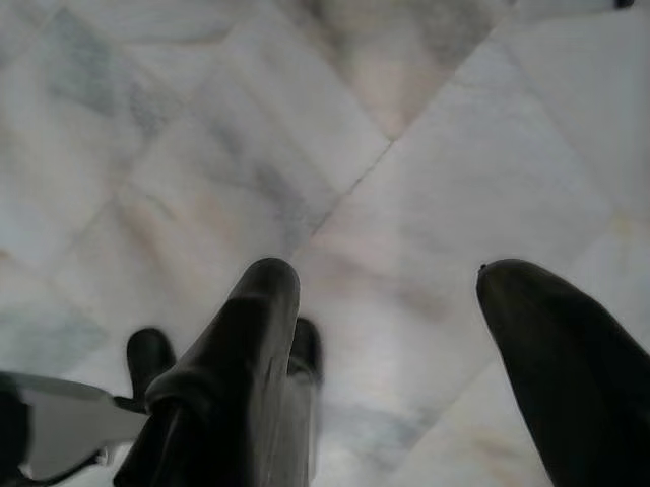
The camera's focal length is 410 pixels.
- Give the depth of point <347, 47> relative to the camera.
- 60.4 cm
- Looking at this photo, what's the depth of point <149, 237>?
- 61.3 cm
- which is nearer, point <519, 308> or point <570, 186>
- Point <519, 308>
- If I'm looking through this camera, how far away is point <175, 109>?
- 61.5 cm
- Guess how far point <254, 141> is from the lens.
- 60.8 cm
